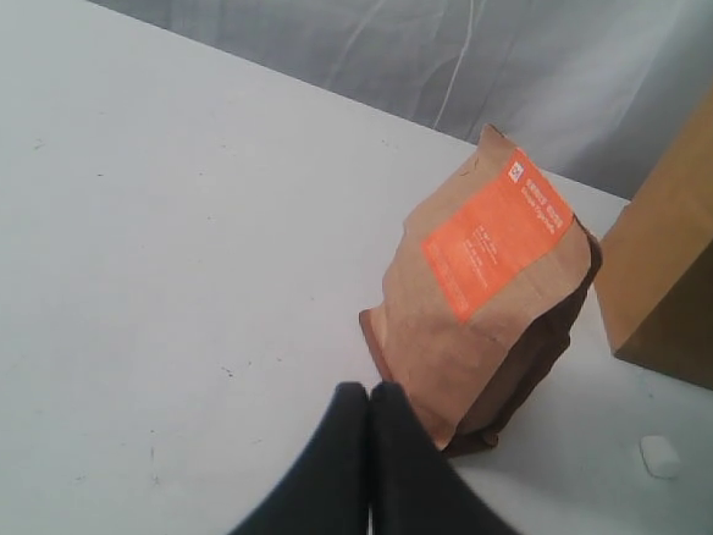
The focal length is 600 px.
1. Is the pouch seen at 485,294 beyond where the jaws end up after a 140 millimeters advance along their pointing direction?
yes
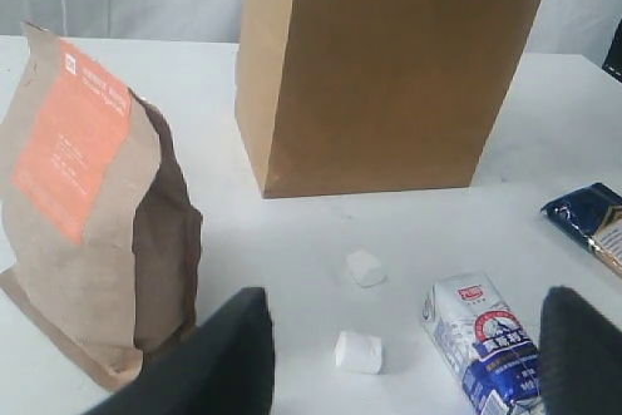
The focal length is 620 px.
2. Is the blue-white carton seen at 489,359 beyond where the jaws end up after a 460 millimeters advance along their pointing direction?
no
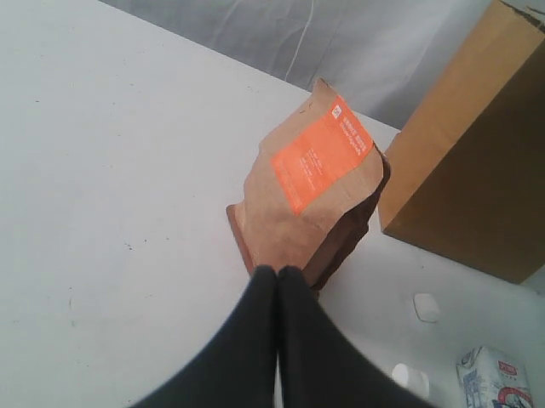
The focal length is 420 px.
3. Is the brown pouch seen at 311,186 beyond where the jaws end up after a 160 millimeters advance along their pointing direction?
yes
